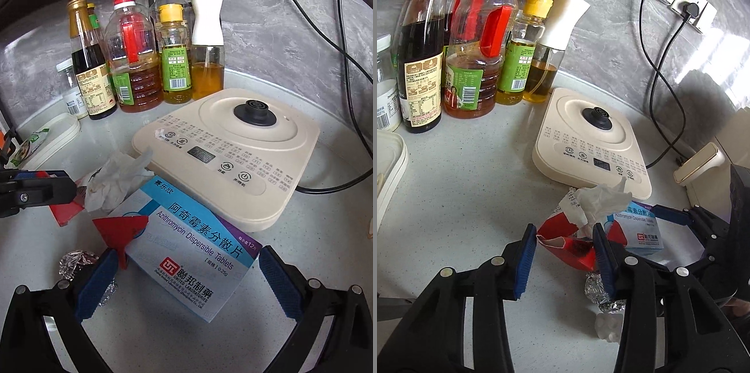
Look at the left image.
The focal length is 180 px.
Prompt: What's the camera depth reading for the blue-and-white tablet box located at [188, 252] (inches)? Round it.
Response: 4 in.

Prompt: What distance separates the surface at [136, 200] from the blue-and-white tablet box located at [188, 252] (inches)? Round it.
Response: 2 in.

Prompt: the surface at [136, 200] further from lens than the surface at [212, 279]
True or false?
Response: True.

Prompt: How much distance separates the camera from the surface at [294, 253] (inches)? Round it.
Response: 5 in.

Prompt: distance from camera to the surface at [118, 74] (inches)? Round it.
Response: 9 in.

